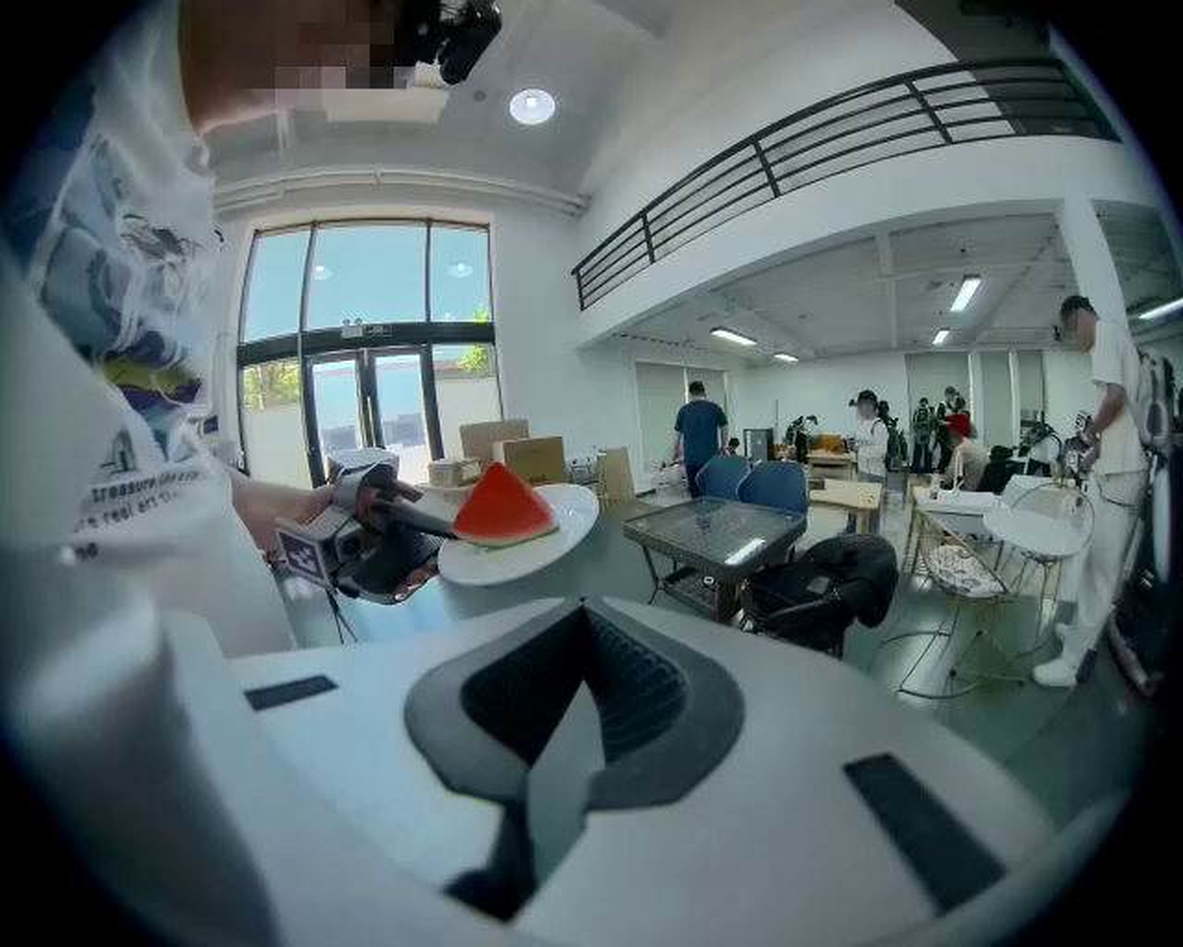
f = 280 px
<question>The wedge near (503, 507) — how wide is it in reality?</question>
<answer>Roughly 6.4 centimeters</answer>
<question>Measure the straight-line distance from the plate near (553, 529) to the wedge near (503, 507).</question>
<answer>Roughly 4.6 centimeters</answer>
